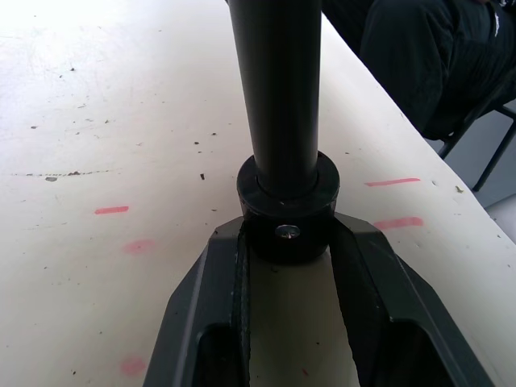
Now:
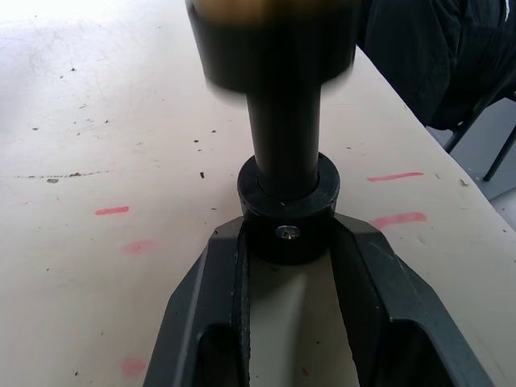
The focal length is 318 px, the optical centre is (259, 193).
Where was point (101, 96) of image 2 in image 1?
[101, 96]
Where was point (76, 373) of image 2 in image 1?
[74, 372]
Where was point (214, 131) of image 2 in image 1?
[214, 133]
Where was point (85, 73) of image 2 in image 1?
[84, 74]
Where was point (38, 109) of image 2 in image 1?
[37, 107]
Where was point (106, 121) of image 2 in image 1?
[106, 121]
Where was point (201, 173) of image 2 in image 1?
[202, 175]
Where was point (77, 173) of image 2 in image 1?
[76, 172]
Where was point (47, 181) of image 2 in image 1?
[46, 179]
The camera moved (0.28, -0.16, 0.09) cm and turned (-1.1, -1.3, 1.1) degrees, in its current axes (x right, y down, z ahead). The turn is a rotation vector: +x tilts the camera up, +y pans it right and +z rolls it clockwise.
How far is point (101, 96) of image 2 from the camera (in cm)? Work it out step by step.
Match in image 1: (101, 96)
Lens distortion: small
Corrected for the turn = (101, 96) rotated by (1.1, 1.3, -1.1) degrees = (107, 93)
Shift in x = 107 - 101 = 6 px, too small to triangulate
Depth by eye ≈ 17.0 cm
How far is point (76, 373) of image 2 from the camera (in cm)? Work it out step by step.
Match in image 1: (74, 372)
Lens distortion: small
Corrected for the turn = (74, 372) rotated by (1.1, 1.3, -1.1) degrees = (89, 365)
Shift in x = 89 - 76 = 13 px
Pixels from centre = 89 - 259 = -170 px
Depth = (focal length × move right - pixels from centre × move ahead) / shift = (318 × 0.28 - (-170) × 0.09) / 13 = (89.04 - (-15.3)) / 13 = 104.34 / 13 = 8.0 cm
